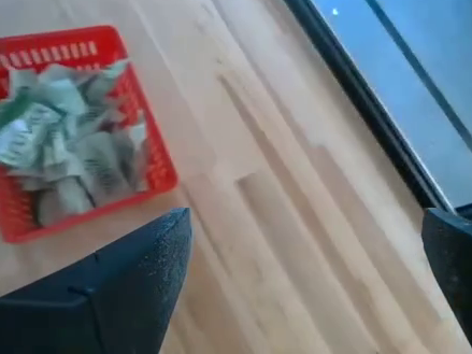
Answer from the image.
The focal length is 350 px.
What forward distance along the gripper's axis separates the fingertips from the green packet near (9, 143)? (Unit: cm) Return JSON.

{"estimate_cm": 12}

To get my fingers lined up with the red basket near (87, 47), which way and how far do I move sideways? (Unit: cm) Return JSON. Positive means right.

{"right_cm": -17}

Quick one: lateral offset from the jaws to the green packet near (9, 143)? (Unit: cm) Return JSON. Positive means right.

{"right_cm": -19}

